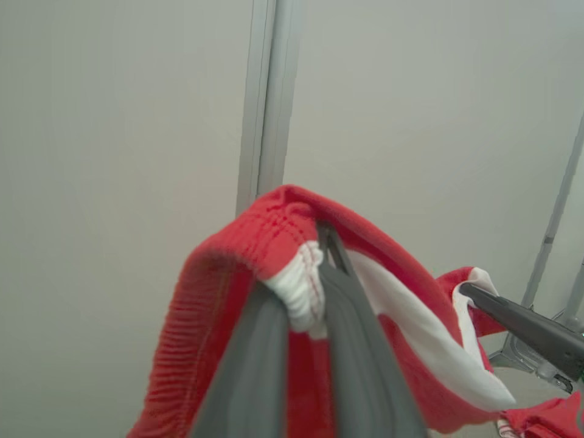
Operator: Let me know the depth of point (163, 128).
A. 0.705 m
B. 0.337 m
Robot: B.
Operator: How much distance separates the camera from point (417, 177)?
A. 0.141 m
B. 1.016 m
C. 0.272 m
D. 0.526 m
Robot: D.
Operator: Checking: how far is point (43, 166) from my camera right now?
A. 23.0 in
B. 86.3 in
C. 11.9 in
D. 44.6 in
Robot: C.
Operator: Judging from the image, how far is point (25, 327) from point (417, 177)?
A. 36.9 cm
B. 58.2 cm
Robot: B.
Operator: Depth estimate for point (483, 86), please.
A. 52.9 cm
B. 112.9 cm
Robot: A.
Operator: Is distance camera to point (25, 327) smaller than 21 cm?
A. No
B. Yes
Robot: A.
